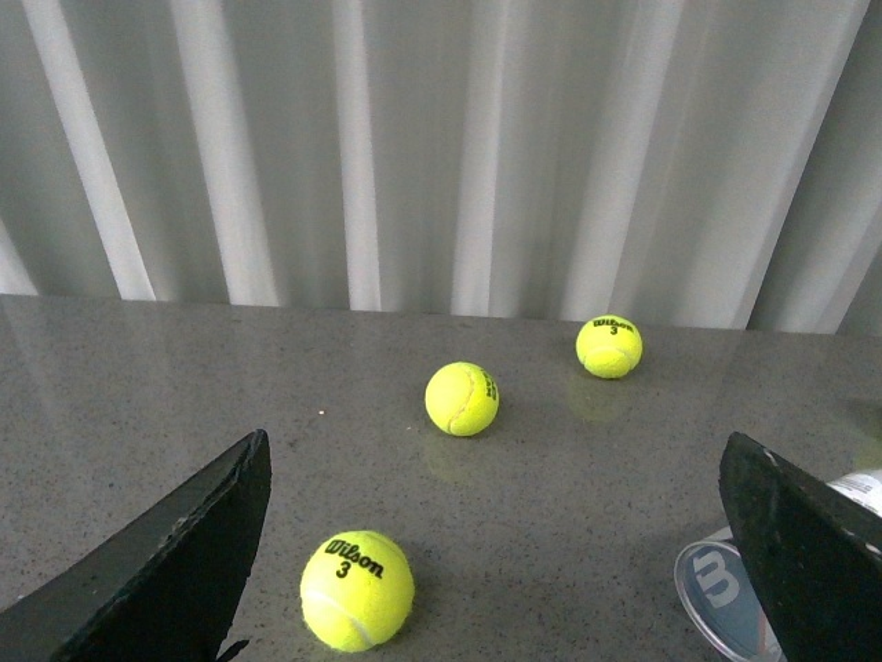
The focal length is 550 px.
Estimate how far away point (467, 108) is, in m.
0.582
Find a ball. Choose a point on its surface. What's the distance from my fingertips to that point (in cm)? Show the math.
Where the fingertips would meet: pixel (488, 455), depth: about 10.2 cm
Ball: pixel (356, 585), depth: about 30.8 cm
Ahead = object depth - fingertip depth = 30.8 - 10.2 = 20.6 cm
Right of the fingertips: about -5.6 cm
Down from the fingertips: about 11.7 cm
Total distance = sqrt(ahead^2 + right^2 + down^2) = sqrt(20.6^2 + (-5.6)^2 + 11.7^2) = 24.3 cm
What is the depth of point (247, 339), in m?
0.628
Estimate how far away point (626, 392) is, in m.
0.585
